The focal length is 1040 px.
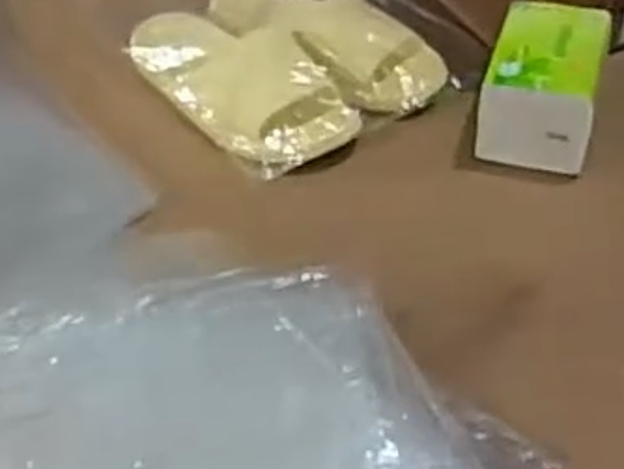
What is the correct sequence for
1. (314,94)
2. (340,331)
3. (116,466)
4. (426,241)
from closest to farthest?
(116,466) < (340,331) < (426,241) < (314,94)

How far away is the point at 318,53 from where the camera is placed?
34.69 inches

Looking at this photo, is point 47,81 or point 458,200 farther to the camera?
point 47,81

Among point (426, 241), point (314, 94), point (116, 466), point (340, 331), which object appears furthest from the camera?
point (314, 94)

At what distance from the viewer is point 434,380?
69.5 cm

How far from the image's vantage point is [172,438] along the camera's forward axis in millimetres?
636

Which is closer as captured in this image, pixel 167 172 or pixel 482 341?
pixel 482 341

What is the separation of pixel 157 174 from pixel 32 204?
0.098m

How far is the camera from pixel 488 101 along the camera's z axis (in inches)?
32.32

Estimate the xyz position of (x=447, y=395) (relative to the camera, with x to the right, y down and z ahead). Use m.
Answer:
(0.089, 0.106, 0.683)

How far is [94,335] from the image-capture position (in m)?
0.691

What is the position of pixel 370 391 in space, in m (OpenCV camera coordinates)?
(0.037, 0.098, 0.650)

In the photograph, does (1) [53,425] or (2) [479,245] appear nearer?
(1) [53,425]

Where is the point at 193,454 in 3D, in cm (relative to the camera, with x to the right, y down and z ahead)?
(-7.1, 13.3, 62.9)

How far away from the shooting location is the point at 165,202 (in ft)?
2.626

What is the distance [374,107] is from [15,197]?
0.296m

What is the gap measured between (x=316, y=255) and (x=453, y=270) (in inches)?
3.87

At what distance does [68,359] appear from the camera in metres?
0.673

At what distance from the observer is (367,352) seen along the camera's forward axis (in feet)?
2.201

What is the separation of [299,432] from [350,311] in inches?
3.85

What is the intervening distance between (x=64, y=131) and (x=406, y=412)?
1.285 ft

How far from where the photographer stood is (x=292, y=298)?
70.9 centimetres

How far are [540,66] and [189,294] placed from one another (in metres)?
0.325
